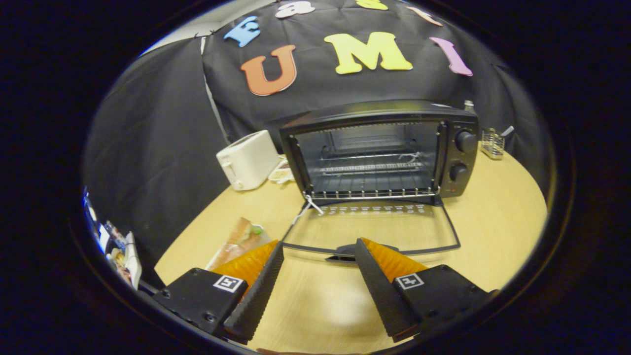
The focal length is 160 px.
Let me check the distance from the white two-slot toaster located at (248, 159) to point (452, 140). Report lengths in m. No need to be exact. 0.48
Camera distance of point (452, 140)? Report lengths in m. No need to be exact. 0.17
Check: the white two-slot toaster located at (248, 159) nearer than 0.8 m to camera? Yes
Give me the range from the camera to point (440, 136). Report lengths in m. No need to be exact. 0.18
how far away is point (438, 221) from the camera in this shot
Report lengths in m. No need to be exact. 0.21
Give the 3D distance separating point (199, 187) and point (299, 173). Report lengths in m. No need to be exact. 0.69
